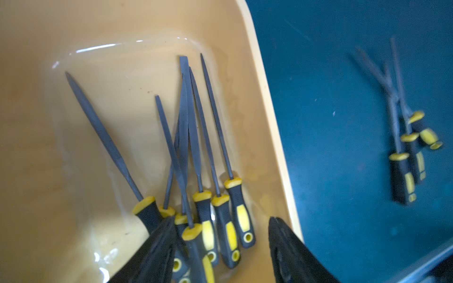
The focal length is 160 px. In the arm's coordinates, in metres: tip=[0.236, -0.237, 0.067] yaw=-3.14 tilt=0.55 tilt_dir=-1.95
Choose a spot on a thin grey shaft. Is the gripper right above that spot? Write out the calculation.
Thin grey shaft: at (203, 64)
Spot straight below the gripper: (213, 202)
Error right in the picture ≈ -0.009 m
Error up in the picture ≈ 0.118 m
Picture right, in the arm's axes = (cos(yaw), sin(yaw)) = (cos(-3.14), sin(-3.14)) = (-1.000, -0.002)
Picture up, in the arm's axes = (-sin(yaw), cos(yaw)) = (0.002, -1.000)
Move = error right * picture right + error up * picture up = -0.009 * (-1.000, -0.002) + 0.118 * (0.002, -1.000) = (0.009, -0.118) m
Goal = tip + move = (0.236, -0.237) + (0.009, -0.118) = (0.245, -0.355) m
Length of the move = sqrt(0.009^2 + (-0.118)^2) = 0.118 m
Lined up (within 0.02 m)? 0.118 >= 0.02, so no
